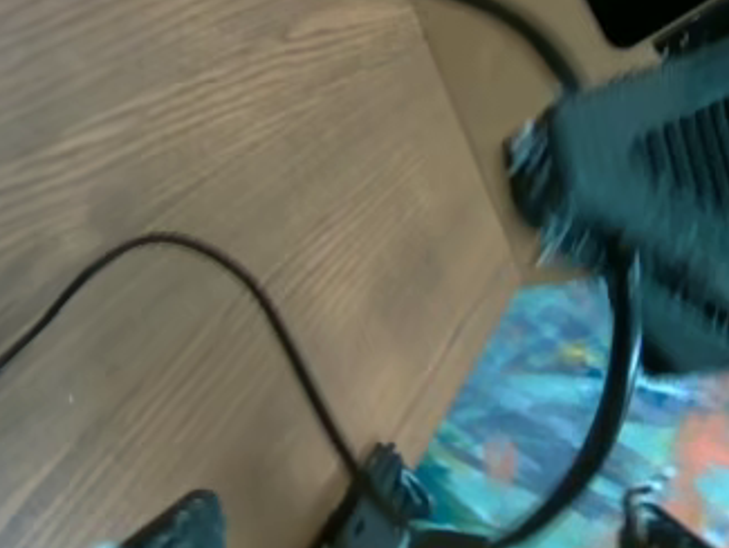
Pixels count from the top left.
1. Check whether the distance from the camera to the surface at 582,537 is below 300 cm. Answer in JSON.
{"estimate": true}
